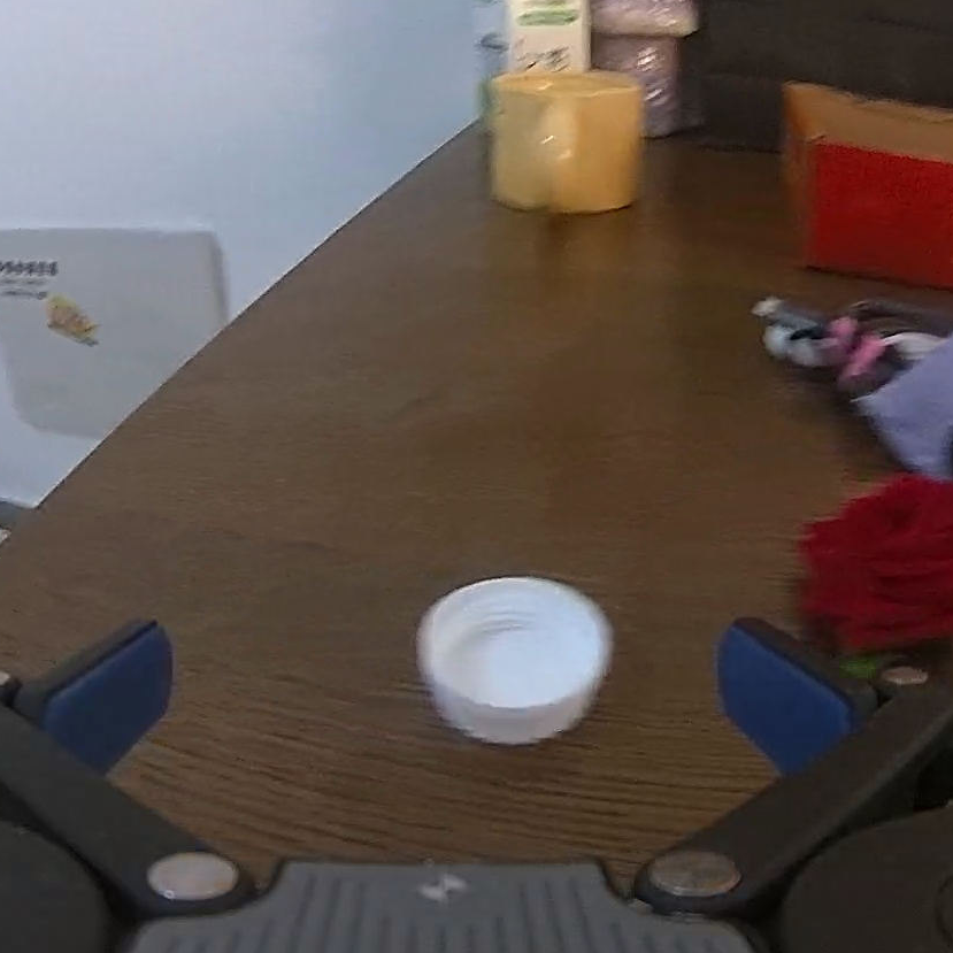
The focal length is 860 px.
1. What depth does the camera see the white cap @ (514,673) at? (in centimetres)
18.2
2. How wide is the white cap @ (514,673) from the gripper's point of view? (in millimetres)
43
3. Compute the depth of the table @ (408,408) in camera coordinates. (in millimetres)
314
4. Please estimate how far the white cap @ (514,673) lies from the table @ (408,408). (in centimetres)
14.7
